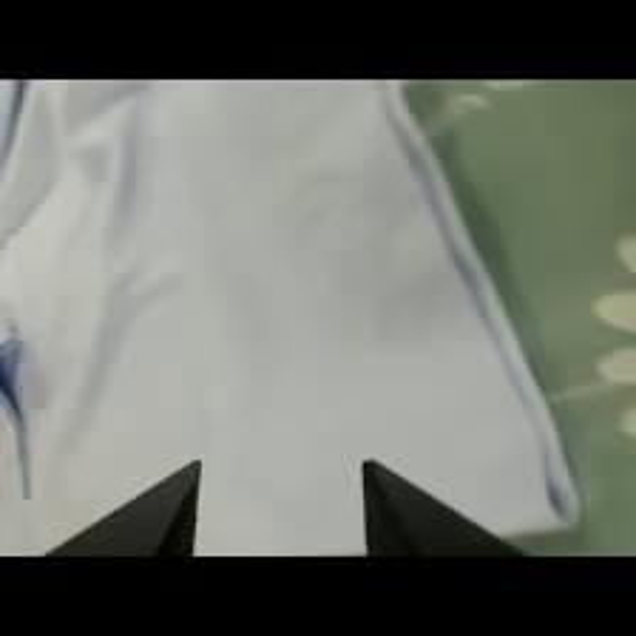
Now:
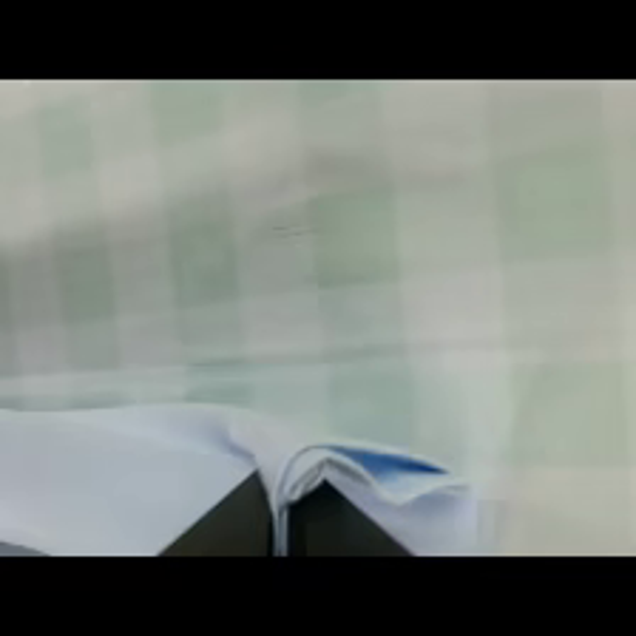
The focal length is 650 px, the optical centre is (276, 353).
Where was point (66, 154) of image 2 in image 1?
out of view
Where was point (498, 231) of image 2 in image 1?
out of view
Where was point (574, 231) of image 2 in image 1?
out of view
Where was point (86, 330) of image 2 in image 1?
out of view
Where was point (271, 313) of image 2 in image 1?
out of view
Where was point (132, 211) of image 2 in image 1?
out of view
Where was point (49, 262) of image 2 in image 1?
out of view
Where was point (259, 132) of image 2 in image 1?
out of view
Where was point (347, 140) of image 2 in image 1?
out of view
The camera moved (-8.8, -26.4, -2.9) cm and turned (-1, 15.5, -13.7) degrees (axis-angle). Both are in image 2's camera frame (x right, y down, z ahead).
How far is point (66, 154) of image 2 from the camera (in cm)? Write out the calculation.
Same point in image 1: out of view, so can't triangulate
Depth by eye ≈ 33.7 cm
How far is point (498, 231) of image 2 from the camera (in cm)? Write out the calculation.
Same point in image 1: out of view, so can't triangulate
Depth by eye ≈ 24.5 cm
